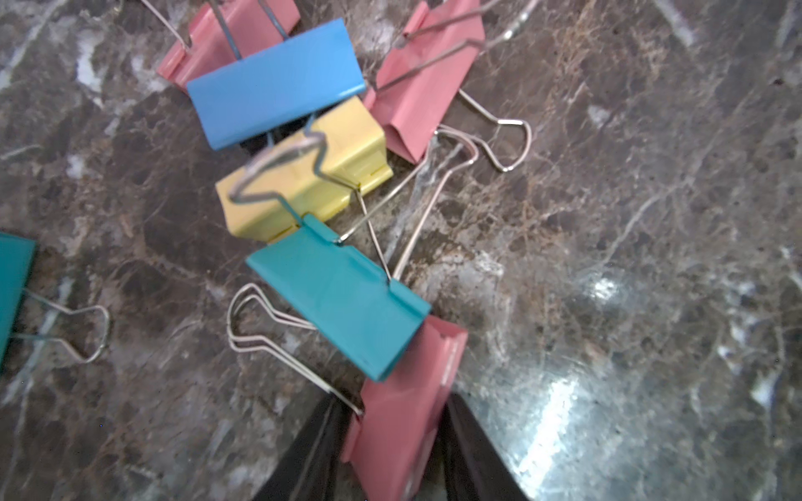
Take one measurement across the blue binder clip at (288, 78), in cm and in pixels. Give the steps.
Real size: about 4.9 cm
Opposite edges: (198, 115), (354, 53)
Apparent size = sqrt((354 - 198)^2 + (115 - 53)^2) = 168 px
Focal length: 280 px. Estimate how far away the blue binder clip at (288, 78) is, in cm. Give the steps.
Distance = focal length * real size / apparent size = 280 * 4.9 / 168 = 8.2 cm
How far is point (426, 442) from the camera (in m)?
0.080
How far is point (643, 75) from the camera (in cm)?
10.3
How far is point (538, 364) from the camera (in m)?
0.096
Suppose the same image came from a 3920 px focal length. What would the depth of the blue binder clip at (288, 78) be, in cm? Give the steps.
Distance = focal length * real size / apparent size = 3920 * 4.9 / 168 = 114.3 cm
